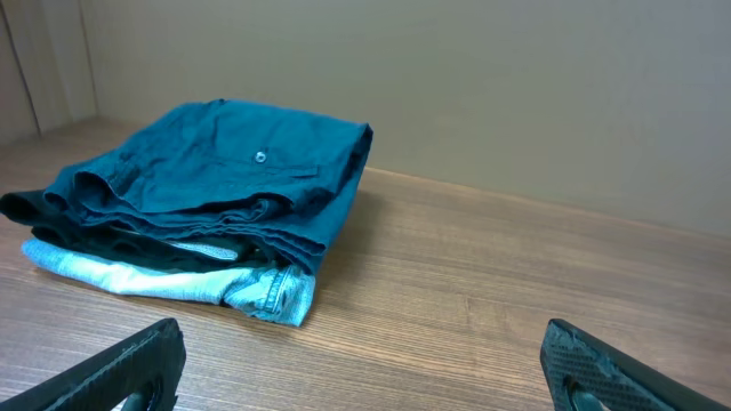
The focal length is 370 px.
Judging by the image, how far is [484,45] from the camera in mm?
505

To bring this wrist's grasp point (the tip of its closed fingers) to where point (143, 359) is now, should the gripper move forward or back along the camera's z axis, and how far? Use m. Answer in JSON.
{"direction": "back", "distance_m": 0.017}

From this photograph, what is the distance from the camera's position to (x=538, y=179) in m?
0.59

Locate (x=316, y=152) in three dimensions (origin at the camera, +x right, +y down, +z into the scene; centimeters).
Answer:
(-5.4, -5.9, 40.8)

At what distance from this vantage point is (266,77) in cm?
57.8

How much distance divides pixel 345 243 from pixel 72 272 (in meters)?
0.25

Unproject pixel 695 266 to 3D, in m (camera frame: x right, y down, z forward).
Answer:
(0.447, 0.082, 0.498)

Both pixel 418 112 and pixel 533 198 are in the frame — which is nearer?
pixel 418 112

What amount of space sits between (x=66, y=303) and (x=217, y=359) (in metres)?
0.14

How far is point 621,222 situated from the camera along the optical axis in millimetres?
584

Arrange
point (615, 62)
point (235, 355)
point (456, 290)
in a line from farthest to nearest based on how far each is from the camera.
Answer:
1. point (615, 62)
2. point (456, 290)
3. point (235, 355)

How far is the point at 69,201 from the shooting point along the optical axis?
0.30 meters

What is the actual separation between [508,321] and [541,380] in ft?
0.21

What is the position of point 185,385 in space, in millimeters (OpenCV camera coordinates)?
(-124, 123, 252)

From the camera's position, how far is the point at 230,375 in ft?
0.86

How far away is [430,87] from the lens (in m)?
0.55

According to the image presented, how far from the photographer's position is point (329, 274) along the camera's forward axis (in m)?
0.37

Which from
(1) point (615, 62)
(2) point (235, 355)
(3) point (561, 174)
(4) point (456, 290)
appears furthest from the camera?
(3) point (561, 174)

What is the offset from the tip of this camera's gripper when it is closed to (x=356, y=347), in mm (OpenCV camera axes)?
(-6, 81, 206)

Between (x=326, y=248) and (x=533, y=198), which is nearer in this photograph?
(x=326, y=248)

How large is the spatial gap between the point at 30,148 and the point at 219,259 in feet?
1.38

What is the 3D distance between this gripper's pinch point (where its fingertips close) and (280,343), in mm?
223

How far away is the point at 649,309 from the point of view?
1.317 ft

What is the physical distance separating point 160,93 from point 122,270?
42.2cm

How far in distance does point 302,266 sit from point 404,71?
35.5cm

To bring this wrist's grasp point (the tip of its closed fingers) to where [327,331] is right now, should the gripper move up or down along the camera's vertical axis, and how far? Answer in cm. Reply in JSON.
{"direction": "down", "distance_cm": 7.1}

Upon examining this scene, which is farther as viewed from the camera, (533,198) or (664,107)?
(533,198)
